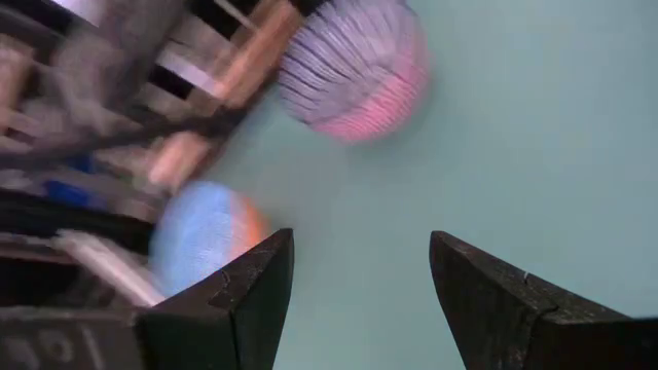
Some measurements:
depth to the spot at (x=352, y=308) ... 9.4 in
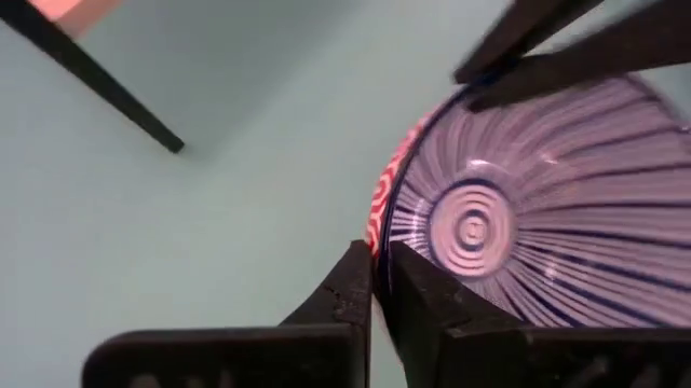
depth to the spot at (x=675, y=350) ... 1.4 in
